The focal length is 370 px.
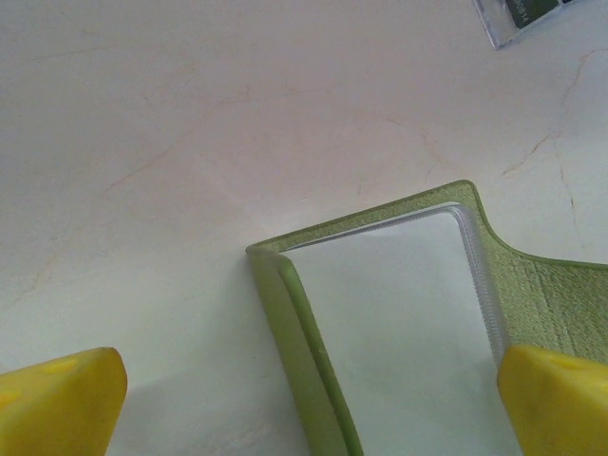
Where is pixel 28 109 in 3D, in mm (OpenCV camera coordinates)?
(-93, -39, 124)

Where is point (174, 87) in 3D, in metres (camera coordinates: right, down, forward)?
(-0.048, -0.051, 0.137)

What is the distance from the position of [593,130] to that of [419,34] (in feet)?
0.36

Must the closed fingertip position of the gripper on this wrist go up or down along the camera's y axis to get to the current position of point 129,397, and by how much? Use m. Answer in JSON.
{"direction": "down", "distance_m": 0.024}

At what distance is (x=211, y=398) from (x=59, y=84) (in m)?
0.12

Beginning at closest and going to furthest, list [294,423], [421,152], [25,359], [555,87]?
[25,359] < [294,423] < [421,152] < [555,87]

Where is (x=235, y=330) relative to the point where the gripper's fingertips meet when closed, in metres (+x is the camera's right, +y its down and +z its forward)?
(-0.027, 0.003, 0.045)

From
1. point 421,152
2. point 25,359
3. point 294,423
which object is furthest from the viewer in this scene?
point 421,152

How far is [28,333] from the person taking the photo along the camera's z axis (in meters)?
0.12

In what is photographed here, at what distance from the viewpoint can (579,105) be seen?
19.2 cm

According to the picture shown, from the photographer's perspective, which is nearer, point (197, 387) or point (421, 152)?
point (197, 387)

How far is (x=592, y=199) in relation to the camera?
19.1 centimetres

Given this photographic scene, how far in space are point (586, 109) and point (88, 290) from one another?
245 mm

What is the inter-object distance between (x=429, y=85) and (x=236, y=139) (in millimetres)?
91

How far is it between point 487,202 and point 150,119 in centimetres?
14.9

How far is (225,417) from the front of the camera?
0.447 ft

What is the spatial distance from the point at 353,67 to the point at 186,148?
0.255 feet

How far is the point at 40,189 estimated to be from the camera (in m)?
0.12

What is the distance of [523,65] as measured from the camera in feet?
0.60

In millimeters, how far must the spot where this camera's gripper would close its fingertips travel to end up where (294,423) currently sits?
65

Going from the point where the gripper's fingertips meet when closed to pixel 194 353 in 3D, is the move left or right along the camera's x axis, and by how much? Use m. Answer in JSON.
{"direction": "left", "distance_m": 0.041}

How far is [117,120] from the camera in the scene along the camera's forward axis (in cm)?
13.1

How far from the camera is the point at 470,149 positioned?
172mm

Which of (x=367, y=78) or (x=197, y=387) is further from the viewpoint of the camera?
(x=367, y=78)

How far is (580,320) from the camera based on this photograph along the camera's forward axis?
0.10 meters

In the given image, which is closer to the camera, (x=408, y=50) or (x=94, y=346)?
(x=94, y=346)

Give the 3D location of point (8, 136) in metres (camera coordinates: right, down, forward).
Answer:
(-0.098, -0.030, 0.122)
